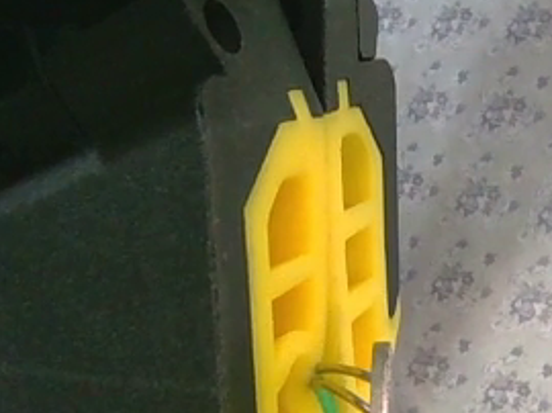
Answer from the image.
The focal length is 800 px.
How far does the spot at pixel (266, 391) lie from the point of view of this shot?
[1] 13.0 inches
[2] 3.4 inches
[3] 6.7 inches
2
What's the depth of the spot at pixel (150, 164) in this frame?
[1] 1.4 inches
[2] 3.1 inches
2
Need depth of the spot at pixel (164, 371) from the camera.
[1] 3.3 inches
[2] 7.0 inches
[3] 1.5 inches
1
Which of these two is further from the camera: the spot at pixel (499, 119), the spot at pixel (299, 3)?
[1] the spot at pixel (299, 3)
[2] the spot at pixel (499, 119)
2
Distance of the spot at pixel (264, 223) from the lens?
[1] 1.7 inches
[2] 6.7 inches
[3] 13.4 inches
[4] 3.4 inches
4
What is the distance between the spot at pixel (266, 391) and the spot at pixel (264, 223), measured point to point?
0.7 inches
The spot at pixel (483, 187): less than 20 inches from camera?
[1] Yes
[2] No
2
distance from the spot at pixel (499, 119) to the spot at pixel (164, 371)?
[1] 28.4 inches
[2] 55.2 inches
1
